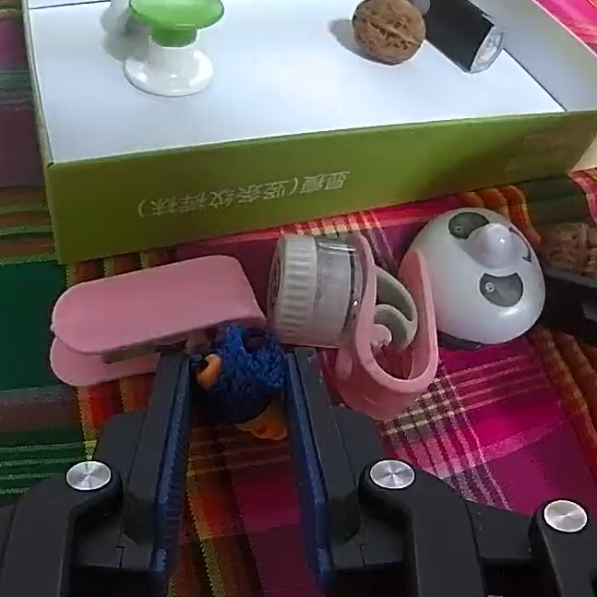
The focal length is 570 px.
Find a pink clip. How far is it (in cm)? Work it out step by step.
Position in the image: (153, 318)
Opposite edges: (52, 342), (255, 296)
Size in pixels = √((255 - 52)² + (342 - 296)²) = 208 px
Actual size ≈ 4.5 cm
Depth = focal length × actual size / size in pixels = 570 × 4.5 / 208 = 12.3 cm
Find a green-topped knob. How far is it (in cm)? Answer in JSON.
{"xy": [167, 32], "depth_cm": 18.4}
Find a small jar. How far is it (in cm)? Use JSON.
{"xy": [315, 286], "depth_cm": 12.7}
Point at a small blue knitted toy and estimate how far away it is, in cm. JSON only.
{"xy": [241, 378], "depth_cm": 10.7}
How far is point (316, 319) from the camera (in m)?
0.128
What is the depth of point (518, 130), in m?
0.167
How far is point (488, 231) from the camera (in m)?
0.146
